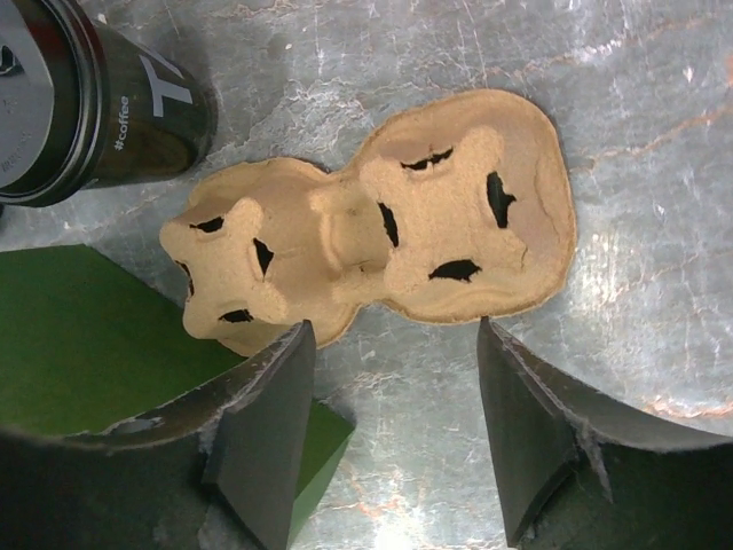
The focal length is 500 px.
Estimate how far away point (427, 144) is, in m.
0.22
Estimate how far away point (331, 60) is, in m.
0.25
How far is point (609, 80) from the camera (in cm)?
21.8
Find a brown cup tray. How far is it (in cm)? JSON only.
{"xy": [456, 218], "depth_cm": 19.9}
